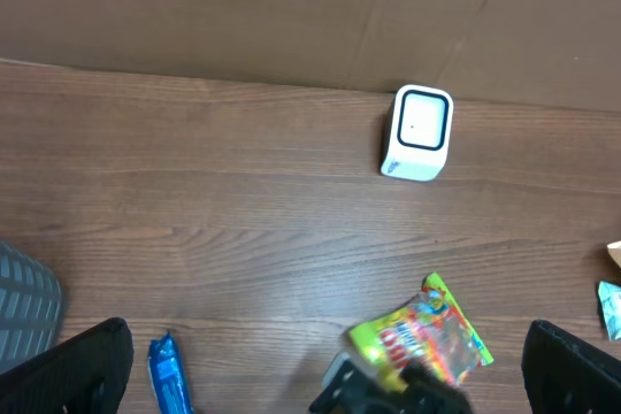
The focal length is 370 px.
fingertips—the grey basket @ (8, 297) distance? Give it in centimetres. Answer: 37.2
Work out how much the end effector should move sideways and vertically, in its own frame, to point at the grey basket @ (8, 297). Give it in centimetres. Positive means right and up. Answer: [-28.4, -14.6]
